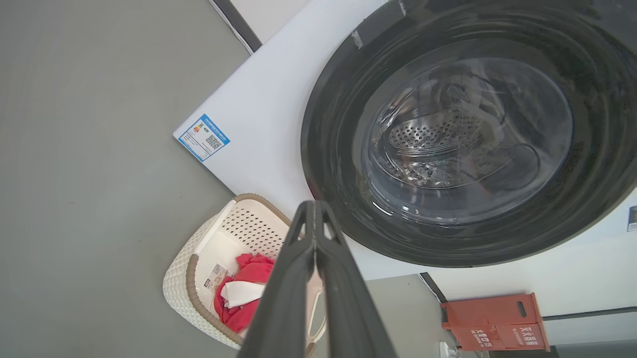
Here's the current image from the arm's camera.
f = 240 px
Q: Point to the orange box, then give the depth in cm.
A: (492, 323), 116.3 cm
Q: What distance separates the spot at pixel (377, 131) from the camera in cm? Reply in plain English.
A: Its depth is about 40.6 cm.
